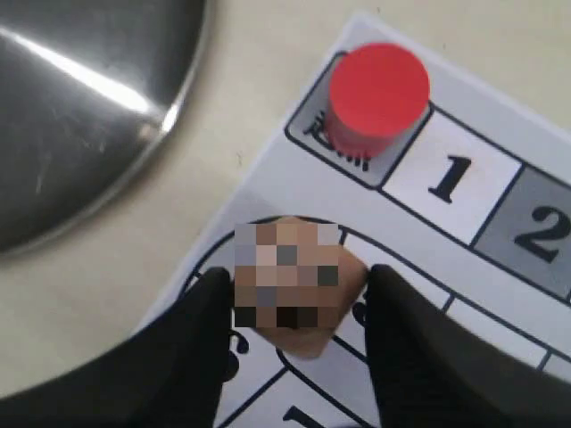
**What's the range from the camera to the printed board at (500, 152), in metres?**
About 0.20 m.

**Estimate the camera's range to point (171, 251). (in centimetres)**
Close to 20 cm.

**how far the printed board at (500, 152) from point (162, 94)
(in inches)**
Just about 6 in.

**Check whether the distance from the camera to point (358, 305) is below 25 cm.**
yes

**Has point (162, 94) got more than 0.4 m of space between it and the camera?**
no

